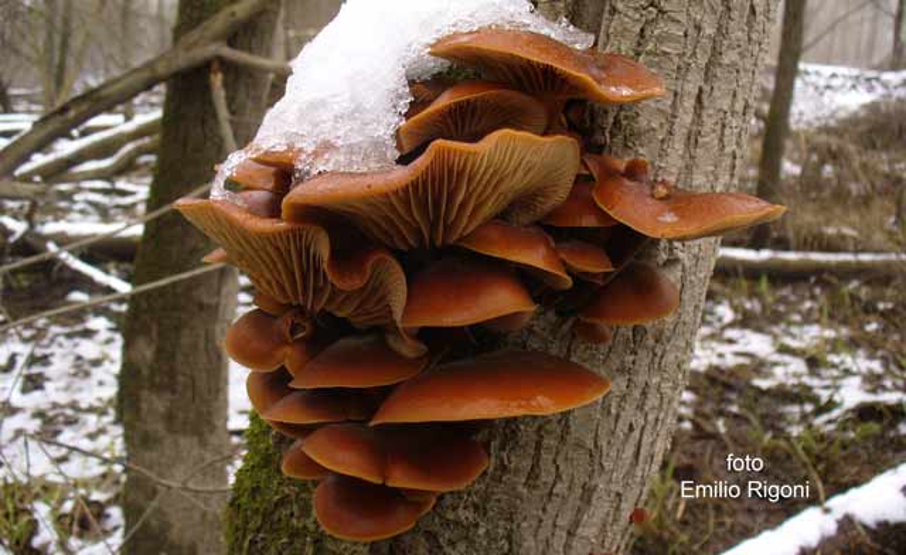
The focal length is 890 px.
Q1. Depth reading at the mushroom cluster? Use a full sentence.
A1. The mushroom cluster has a depth from the camera of 8.4 inches.

Q2. Not the length, the width: how wide is the mushroom cluster? Use a full sentence.
A2. For the mushroom cluster, the width is 5.0 inches.

Q3. How long is the mushroom cap at pixel (448,189) from one end to the other? Use a full sentence.
A3. Along its longest axis, the mushroom cap at pixel (448,189) measures 2.7 inches.

Q4. Distance of the mushroom cluster at pixel (446,275) relative to the mushroom cap at pixel (448,189)? Use a full sentence.
A4. The distance from the mushroom cap at pixel (448,189) to the mushroom cluster at pixel (446,275) is 0.9 inches.

